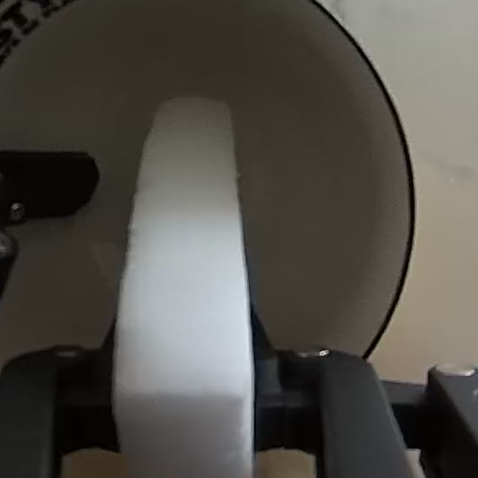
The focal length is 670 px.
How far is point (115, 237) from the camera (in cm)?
15.6
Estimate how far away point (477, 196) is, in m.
0.202
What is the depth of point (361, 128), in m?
0.132
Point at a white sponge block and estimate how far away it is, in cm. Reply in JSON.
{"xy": [183, 377], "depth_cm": 8.1}
